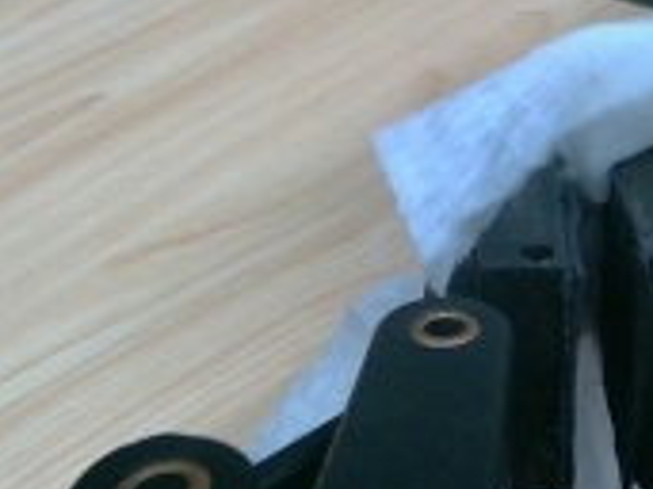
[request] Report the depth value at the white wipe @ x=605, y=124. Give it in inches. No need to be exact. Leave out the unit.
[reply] 4
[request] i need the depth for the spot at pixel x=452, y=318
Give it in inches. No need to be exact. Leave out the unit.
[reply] 3
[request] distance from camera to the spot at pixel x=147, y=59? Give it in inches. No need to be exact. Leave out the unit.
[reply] 10
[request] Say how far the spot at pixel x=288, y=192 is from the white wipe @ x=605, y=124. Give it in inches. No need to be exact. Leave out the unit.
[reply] 5
